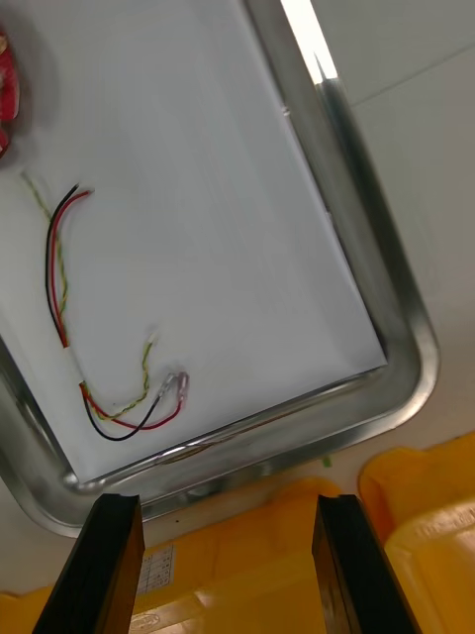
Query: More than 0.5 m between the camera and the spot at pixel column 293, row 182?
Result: nope
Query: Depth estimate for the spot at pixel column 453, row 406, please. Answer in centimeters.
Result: ~24.1 cm
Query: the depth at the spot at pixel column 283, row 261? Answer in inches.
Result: ~8.8 in
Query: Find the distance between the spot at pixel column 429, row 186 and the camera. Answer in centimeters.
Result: ~21.5 cm
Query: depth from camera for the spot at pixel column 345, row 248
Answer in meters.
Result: ~0.219 m
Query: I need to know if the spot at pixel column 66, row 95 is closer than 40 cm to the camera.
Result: yep
